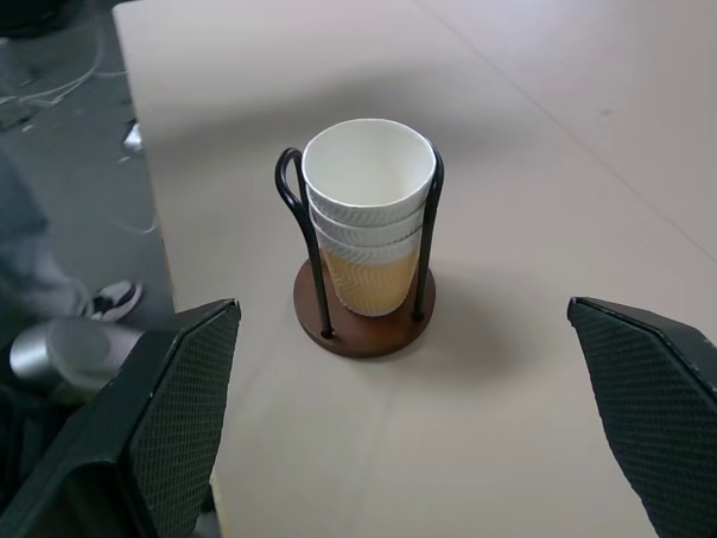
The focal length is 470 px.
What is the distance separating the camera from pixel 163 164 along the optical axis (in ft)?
1.461

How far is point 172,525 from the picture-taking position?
67 millimetres

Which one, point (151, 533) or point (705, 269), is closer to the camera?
point (151, 533)

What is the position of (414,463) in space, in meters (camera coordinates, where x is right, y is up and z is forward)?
(0.034, -0.116, 0.281)

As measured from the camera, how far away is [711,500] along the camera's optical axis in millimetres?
64

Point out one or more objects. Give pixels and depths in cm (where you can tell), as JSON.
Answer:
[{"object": "wire cup holder", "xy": [357, 320]}, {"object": "paper cups", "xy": [368, 211], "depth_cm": 23.6}]

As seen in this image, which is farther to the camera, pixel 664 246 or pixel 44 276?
pixel 44 276

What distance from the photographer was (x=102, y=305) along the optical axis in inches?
44.26

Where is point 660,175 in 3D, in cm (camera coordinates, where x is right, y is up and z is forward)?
(27.6, 8.6, 42.6)

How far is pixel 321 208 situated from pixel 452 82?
340 mm

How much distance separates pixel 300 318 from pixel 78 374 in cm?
24.9

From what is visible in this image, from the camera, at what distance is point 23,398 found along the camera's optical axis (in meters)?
0.400

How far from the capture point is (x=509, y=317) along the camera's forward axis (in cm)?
33.8

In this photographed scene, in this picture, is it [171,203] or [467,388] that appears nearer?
[467,388]

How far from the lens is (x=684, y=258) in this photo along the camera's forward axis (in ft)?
1.216

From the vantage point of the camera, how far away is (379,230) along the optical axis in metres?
0.248

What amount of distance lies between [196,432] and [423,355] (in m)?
0.257
